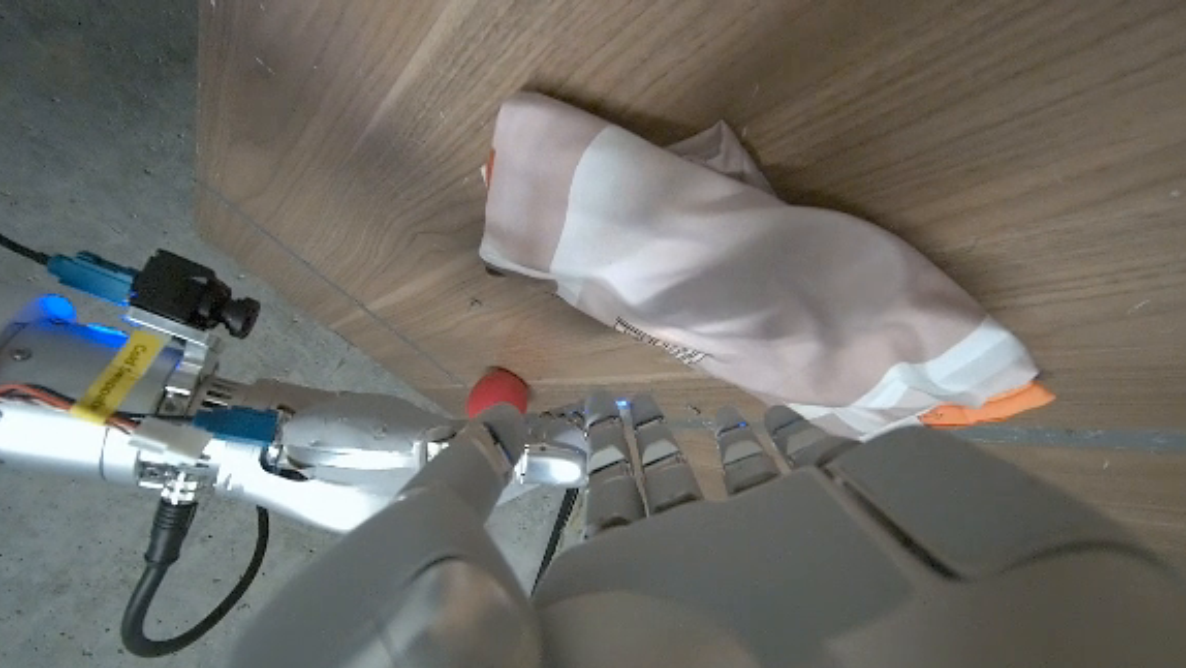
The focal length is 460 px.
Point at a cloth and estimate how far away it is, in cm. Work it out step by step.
Pixel: (779, 292)
Edges: (494, 142), (1012, 390)
Span in pixels = √((1012 - 494)² + (390 - 142)²) = 574 px
True span ≈ 29.8 cm
Distance = focal length · true span / span in pixels = 460 · 29.8 / 574 = 23.9 cm
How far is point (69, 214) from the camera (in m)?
0.69
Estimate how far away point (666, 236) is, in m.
0.24
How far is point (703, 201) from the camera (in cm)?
22.9
